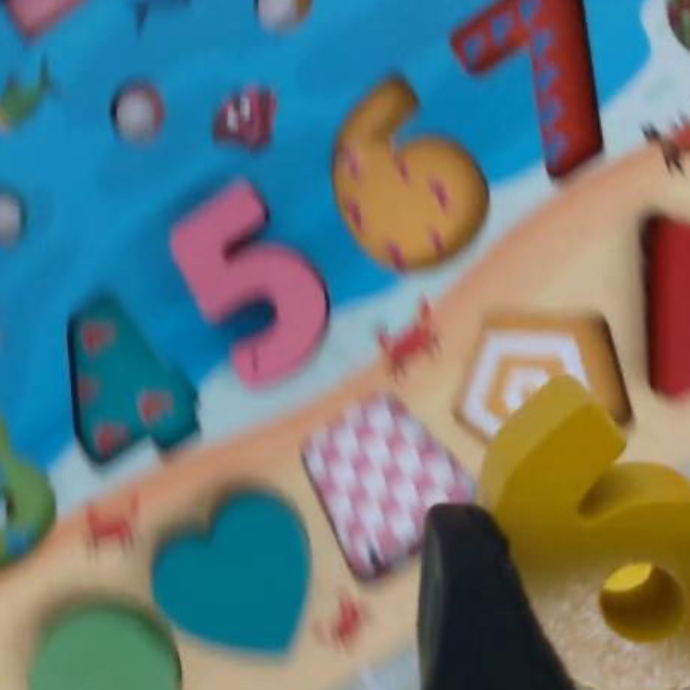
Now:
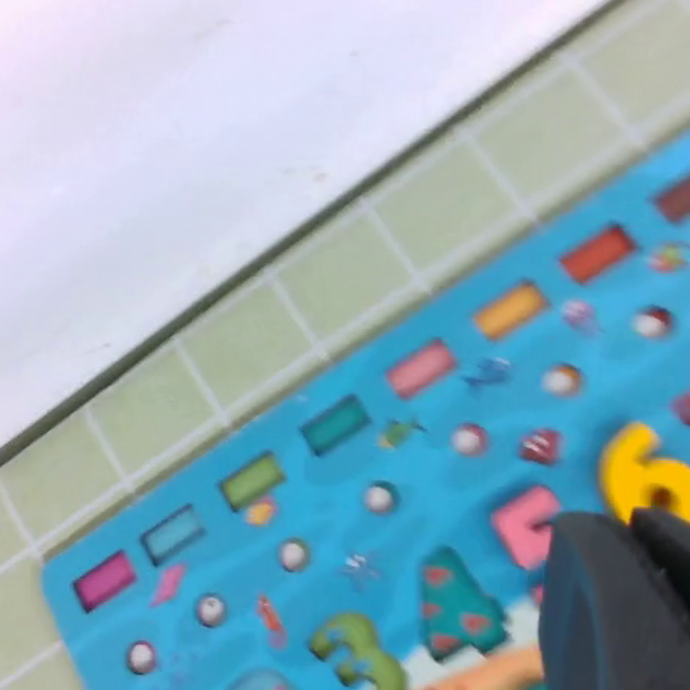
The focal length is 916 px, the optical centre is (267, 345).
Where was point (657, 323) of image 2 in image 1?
out of view
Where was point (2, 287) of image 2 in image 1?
out of view
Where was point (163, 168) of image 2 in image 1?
out of view
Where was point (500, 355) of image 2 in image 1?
out of view
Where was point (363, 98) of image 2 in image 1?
out of view
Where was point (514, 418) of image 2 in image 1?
[205, 74]
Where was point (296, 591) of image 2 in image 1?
out of view
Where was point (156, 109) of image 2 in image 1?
out of view
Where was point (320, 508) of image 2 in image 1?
out of view
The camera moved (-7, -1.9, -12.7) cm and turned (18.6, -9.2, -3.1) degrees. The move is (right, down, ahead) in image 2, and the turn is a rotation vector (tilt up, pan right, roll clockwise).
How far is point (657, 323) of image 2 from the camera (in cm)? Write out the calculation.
Match in image 1: out of view, so can't triangulate
Depth ~ 33.8 cm
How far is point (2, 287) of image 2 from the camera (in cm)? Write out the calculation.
Match in image 1: out of view, so can't triangulate
Depth ~ 37.1 cm
